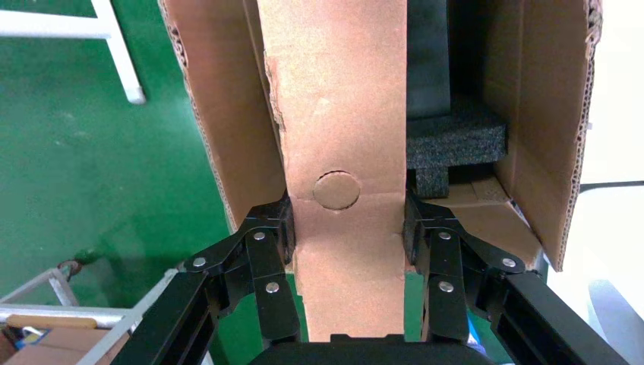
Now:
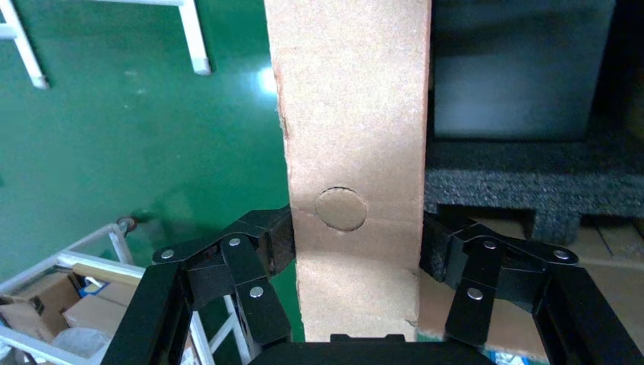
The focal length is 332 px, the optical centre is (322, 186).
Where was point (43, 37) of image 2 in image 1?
out of view
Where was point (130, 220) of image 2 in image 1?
[73, 262]
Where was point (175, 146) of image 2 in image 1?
[116, 178]
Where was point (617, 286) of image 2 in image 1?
[477, 218]
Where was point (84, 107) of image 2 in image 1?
[11, 149]
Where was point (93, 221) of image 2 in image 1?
[31, 271]
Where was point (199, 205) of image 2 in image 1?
[148, 236]
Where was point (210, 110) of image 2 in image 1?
[149, 138]
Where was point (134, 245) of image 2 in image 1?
[79, 288]
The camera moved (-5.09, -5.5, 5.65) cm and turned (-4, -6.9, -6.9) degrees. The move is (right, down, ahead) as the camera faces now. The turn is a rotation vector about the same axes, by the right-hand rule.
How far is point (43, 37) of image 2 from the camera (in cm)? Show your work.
In image 1: out of view, so can't triangulate
Depth ≈ 141.3 cm
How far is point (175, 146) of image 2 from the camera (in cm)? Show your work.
In image 1: (116, 178)
Lens distortion: small
Corrected for the turn = (116, 178) rotated by (4, 6.9, 6.9) degrees = (170, 135)
Parallax in y = 135 - 146 = -11 px
Pixels from centre = 135 - 186 = -51 px
Depth = (focal length · move down - pixels from centre · move ahead) / parallax = (332 · (-5.5) - (-51) · 5.65) / (-11) = (-1826 - (-288.15)) / (-11) = -1537.85 / (-11) = 139.8 cm
